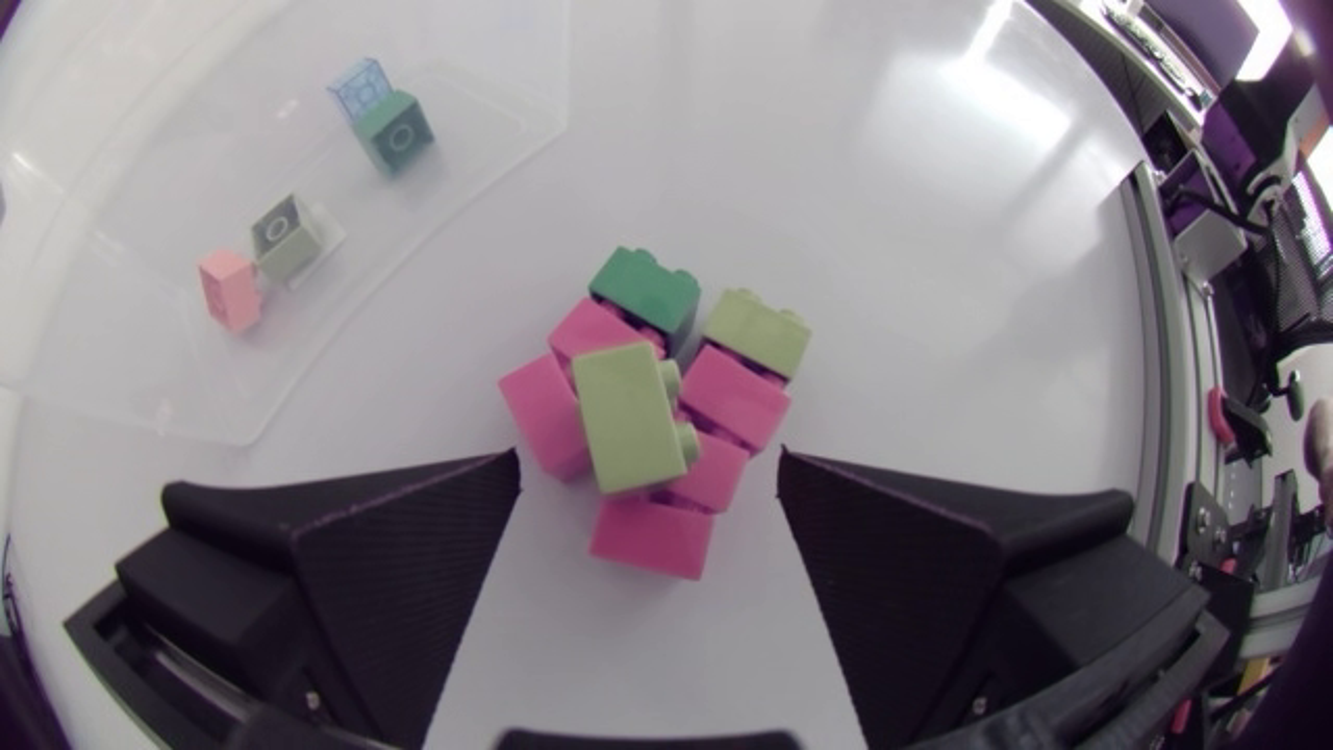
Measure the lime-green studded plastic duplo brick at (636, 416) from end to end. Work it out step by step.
Physical span: about 3.1 cm
Edge pixels: (620, 348), (653, 483)
Span in pixels = sqrt((653 - 620)^2 + (483 - 348)^2) = 139 px
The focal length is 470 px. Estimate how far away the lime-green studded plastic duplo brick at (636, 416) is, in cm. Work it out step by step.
Distance from the camera = focal length * physical span / span in pixels = 470 * 3.1 / 139 = 10.5 cm
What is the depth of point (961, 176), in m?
0.21
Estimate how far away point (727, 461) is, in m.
0.13
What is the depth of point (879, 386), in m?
0.17
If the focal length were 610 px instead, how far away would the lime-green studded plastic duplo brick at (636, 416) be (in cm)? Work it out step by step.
Distance from the camera = focal length * physical span / span in pixels = 610 * 3.1 / 139 = 13.6 cm
